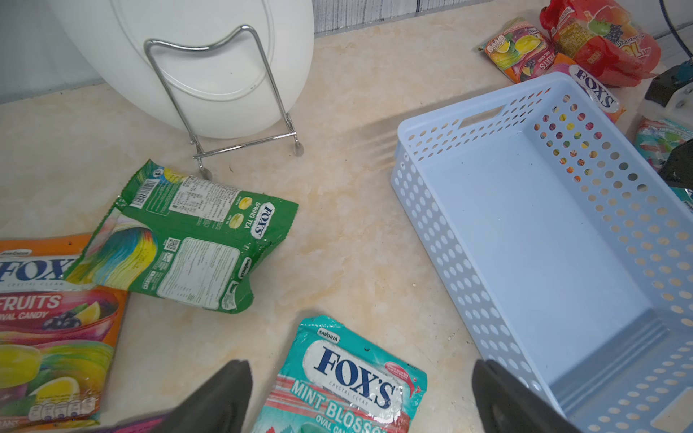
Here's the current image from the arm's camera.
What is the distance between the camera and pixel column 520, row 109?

Approximately 31.6 cm.

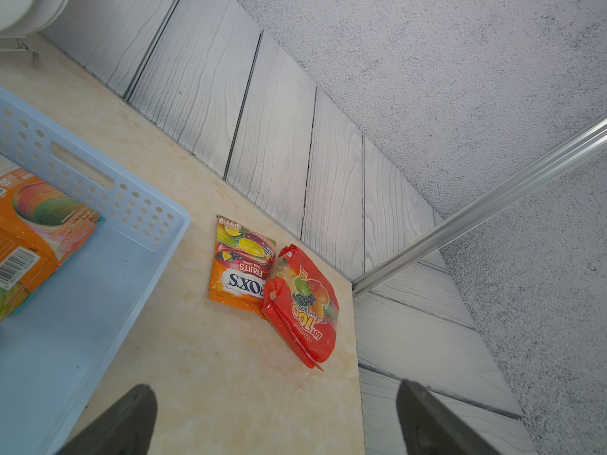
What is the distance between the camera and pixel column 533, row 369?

Approximately 37.2 cm.

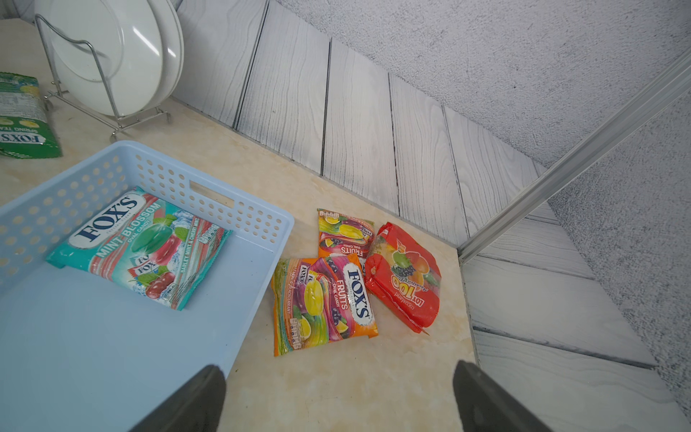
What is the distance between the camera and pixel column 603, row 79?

Approximately 40.1 cm.

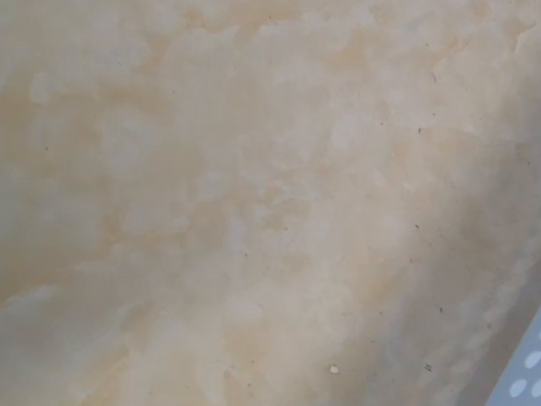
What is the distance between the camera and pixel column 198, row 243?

Approximately 22.0 cm.

